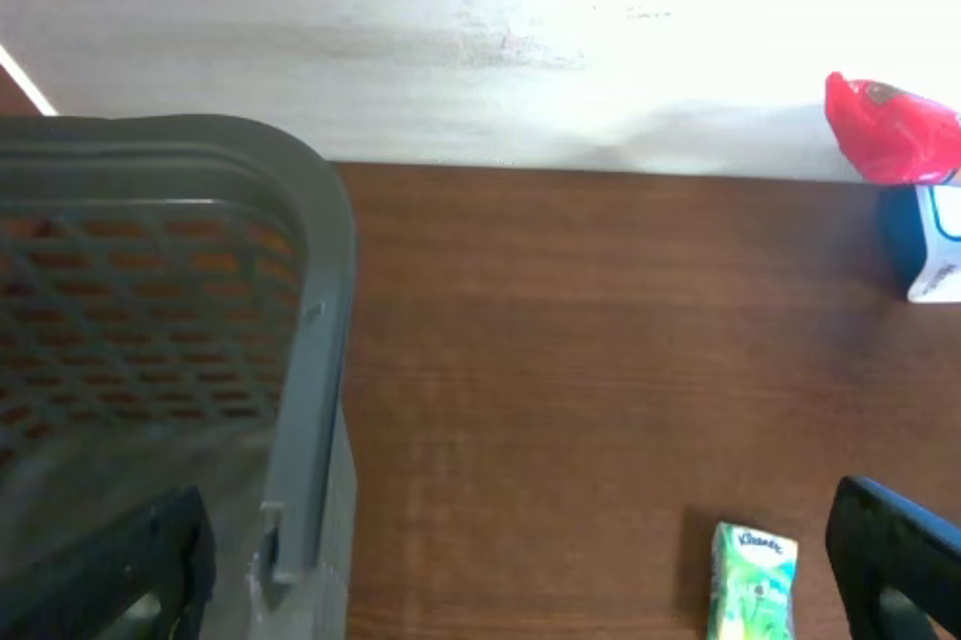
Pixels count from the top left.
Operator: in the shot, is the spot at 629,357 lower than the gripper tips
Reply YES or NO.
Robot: NO.
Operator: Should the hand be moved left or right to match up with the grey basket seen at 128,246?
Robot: I'm going with left.
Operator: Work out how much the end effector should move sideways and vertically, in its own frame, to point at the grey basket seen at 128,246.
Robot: You'd move 17.7 cm to the left and 3.2 cm down.
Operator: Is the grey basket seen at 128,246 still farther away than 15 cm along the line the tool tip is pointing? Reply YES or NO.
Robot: YES
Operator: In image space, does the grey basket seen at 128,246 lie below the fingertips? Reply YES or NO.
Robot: NO.
